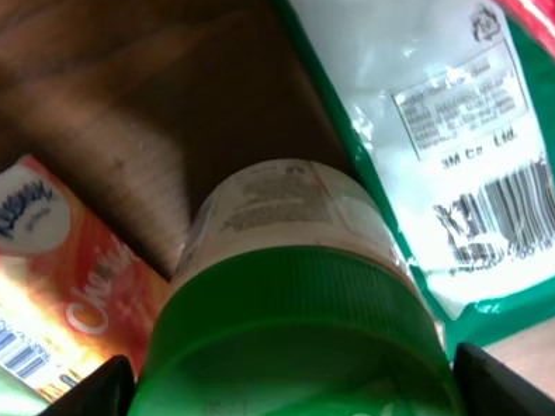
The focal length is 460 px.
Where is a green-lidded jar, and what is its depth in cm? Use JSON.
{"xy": [295, 384], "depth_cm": 7.8}
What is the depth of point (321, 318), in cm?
7.4
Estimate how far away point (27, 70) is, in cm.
13.6
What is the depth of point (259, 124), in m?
0.143
